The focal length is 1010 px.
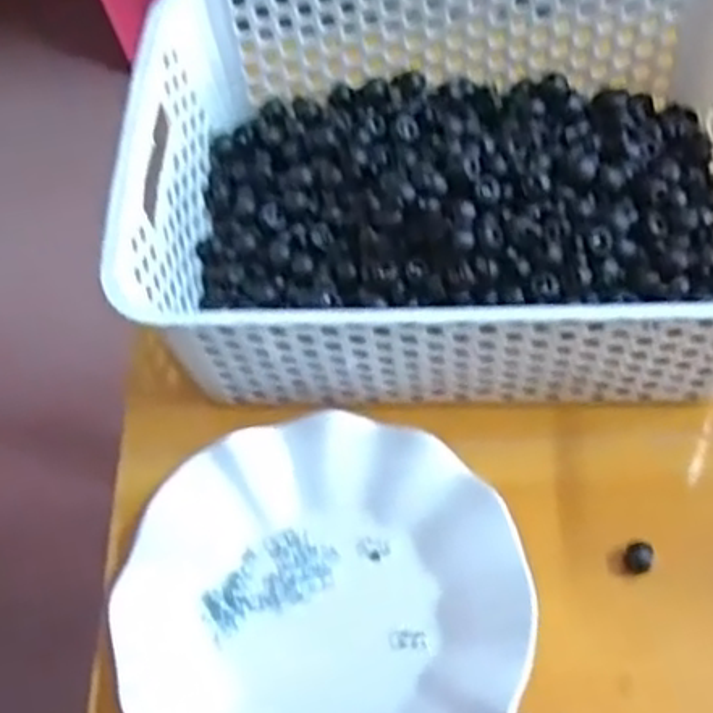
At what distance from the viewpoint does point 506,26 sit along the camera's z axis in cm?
53.4

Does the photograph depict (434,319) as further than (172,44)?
No

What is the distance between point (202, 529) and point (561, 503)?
0.172 m

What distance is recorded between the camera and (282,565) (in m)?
0.479

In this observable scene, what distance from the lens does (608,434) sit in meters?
0.497

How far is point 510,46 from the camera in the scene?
544 mm

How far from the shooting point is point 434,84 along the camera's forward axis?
0.562 m

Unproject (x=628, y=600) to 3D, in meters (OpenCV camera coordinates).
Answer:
(0.126, 0.113, 0.465)

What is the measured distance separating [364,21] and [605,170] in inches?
5.85

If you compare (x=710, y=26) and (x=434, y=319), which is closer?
(x=434, y=319)

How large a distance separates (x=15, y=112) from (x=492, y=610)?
114.8cm

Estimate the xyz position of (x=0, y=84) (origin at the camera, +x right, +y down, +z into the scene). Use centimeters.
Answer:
(-48.2, -36.8, 138.9)

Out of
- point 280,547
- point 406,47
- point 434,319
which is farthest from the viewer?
point 406,47

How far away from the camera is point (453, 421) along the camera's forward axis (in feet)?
1.674

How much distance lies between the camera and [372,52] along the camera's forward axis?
55.0 cm

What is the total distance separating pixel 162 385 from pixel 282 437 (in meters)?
0.086

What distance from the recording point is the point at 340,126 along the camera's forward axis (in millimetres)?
559

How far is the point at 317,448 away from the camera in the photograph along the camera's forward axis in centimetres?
49.4

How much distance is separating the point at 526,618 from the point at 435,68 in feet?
0.981

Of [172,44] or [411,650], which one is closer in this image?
[411,650]

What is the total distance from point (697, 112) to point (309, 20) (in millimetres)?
218

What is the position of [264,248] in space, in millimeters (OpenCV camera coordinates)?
(-48, -56, 529)

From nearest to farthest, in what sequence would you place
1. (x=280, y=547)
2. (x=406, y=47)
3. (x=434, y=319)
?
1. (x=434, y=319)
2. (x=280, y=547)
3. (x=406, y=47)
